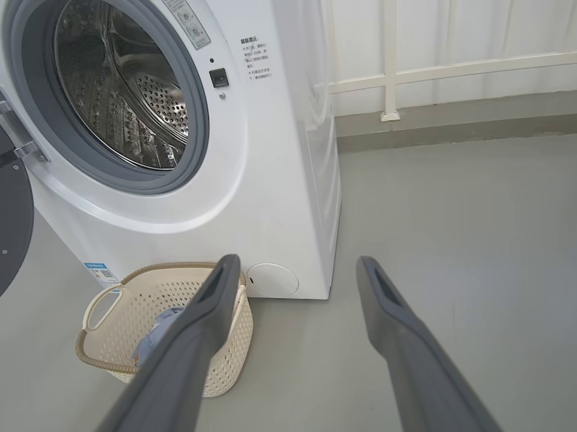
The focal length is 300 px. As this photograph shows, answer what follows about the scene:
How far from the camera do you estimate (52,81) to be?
1.543 ft

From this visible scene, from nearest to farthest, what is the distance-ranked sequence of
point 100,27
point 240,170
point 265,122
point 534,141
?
point 265,122
point 240,170
point 100,27
point 534,141

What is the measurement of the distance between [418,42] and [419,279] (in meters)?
0.850

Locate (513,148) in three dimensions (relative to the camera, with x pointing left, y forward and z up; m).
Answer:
(-0.716, 0.935, 0.215)

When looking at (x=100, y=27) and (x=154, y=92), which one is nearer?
(x=100, y=27)

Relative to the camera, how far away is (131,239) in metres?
0.586

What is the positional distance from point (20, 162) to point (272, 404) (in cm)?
57.0

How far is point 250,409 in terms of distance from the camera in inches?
18.22

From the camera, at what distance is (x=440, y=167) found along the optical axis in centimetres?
93.4

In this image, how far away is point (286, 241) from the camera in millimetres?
503

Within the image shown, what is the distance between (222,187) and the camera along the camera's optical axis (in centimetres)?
48.0

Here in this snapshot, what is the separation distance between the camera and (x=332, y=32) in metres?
1.021

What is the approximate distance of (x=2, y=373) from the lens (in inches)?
24.23

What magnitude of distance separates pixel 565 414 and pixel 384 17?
1078 mm

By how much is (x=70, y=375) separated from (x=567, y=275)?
0.974 m

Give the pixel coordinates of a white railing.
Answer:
[475, 63]

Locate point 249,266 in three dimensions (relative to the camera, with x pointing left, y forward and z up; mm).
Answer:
(72, 559, -94)

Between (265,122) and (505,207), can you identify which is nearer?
(265,122)
